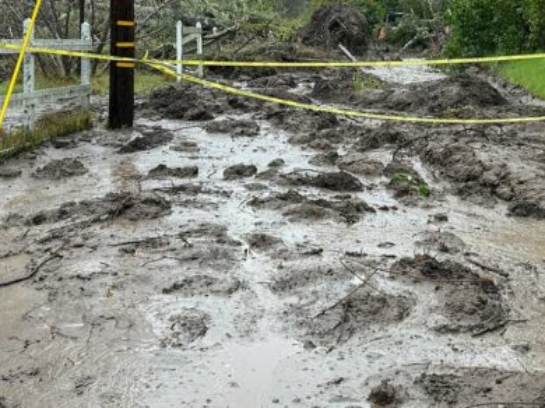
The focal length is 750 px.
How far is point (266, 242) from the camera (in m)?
6.043
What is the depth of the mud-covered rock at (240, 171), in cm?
850.0
